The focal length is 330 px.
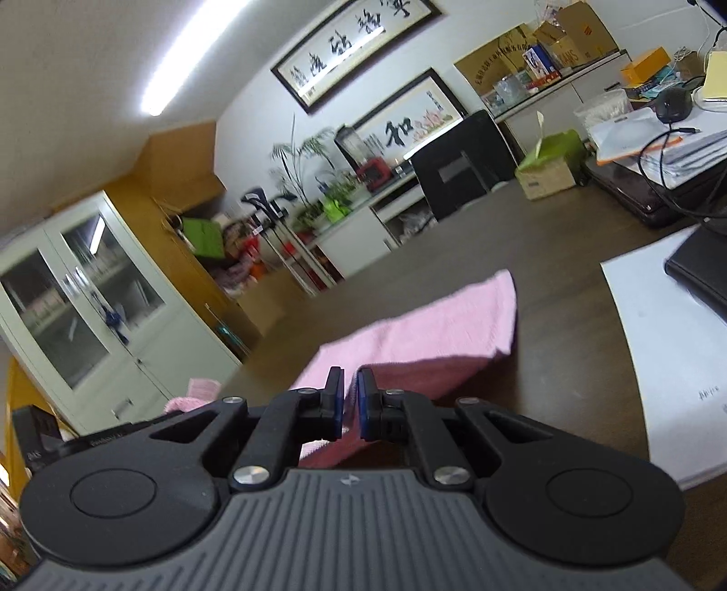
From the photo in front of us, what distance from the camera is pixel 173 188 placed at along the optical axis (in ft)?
7.142

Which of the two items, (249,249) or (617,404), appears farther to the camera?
(249,249)

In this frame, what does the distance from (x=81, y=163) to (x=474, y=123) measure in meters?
2.124

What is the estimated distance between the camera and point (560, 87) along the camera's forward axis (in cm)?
114.0

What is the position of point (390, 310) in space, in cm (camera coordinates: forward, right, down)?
(43.8, 4.9, 1.5)

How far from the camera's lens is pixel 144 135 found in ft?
5.825

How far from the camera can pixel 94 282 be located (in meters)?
1.180

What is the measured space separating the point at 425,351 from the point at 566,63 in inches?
69.03

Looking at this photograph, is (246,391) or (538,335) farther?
(246,391)

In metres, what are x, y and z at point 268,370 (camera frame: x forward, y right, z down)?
(0.537, -0.138, 0.118)

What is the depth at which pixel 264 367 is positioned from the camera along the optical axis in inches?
22.08

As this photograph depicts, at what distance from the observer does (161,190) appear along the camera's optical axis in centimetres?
208.4

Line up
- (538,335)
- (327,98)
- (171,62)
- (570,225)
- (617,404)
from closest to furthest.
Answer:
(617,404) < (538,335) < (570,225) < (171,62) < (327,98)

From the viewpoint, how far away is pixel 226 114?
2.157m

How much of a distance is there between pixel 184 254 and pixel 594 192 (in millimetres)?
2230

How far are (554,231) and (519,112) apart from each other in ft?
4.496

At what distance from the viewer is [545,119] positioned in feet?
4.174

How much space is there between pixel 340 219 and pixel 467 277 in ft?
4.993

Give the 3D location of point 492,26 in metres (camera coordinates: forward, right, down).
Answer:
(1.422, 0.841, -1.644)

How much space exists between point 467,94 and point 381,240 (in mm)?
1077

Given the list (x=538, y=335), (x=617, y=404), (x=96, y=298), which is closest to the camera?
(x=617, y=404)

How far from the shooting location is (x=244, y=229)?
222.1cm

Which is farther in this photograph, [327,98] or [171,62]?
[327,98]
